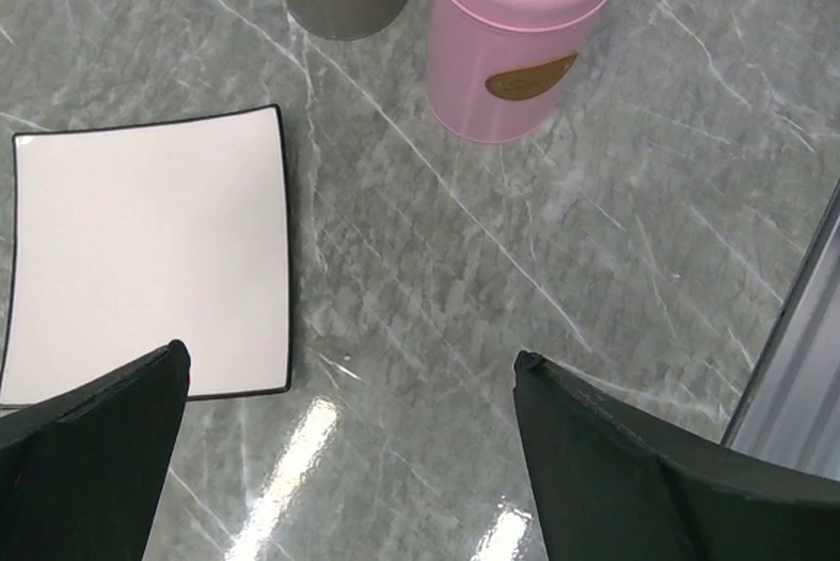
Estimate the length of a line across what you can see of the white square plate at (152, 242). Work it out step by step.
True size ≈ 21.2 cm
Edges: (15, 261), (287, 250)
Size in the image = √((287 - 15)² + (261 - 250)²) = 272 px
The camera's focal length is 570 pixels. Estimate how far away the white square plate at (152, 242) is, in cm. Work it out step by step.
Distance from the camera = focal length · true size / size in the image = 570 · 21.2 / 272 = 44.4 cm
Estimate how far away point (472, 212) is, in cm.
43.0
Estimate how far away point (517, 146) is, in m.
0.437
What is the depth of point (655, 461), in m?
0.078
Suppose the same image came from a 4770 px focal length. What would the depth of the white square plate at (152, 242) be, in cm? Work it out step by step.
Distance from the camera = focal length · true size / size in the image = 4770 · 21.2 / 272 = 371.8 cm
